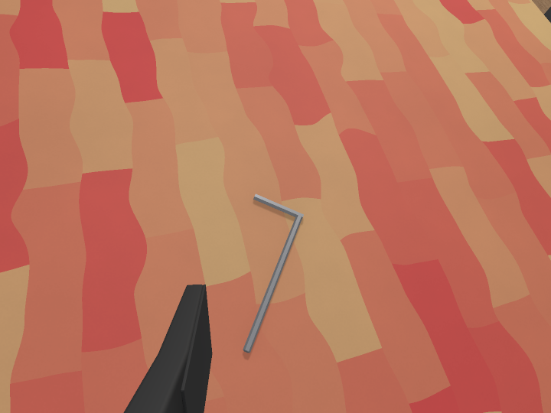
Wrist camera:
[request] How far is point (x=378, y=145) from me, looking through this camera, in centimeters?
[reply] 24.9 cm
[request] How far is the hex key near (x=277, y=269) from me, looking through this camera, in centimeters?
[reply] 19.4 cm
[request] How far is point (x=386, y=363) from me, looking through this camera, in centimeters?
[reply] 18.5 cm
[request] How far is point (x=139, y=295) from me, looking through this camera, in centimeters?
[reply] 17.9 cm
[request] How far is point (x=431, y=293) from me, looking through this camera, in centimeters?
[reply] 20.7 cm
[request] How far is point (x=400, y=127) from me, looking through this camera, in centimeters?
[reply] 26.1 cm
